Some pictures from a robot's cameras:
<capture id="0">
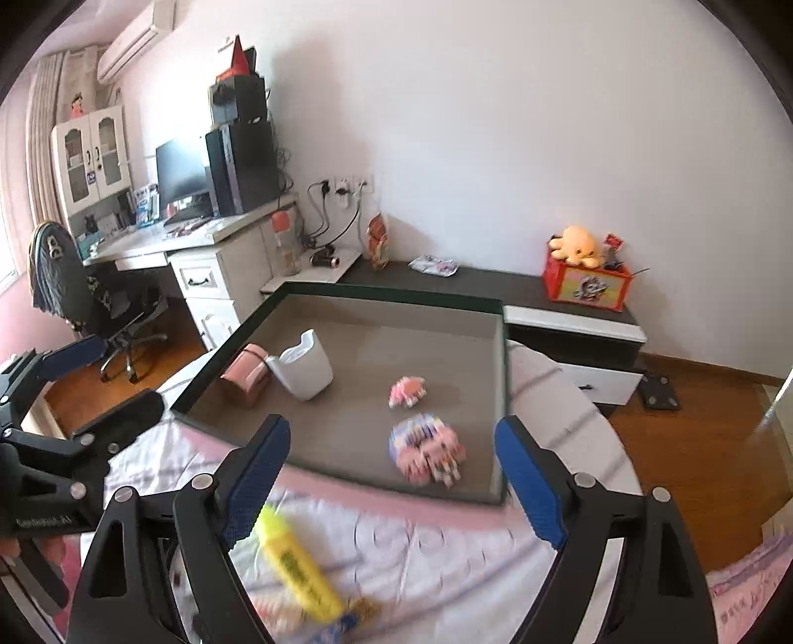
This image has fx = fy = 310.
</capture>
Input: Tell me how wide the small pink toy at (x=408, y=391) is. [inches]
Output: 1.3 in
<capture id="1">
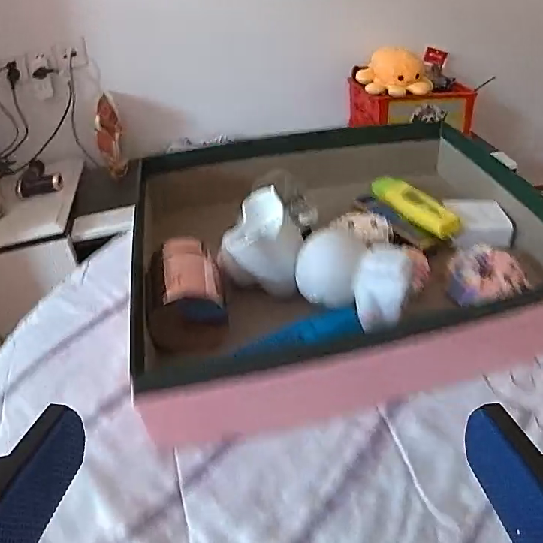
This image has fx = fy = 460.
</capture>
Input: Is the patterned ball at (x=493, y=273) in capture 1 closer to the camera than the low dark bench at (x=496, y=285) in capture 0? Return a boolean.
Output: true
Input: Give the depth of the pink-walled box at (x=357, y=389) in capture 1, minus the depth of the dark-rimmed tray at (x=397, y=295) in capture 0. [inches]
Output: -5.4 in
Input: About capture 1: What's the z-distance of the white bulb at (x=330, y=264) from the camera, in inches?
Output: 10.0 in
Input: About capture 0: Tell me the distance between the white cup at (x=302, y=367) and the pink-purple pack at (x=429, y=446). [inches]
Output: 5.4 in
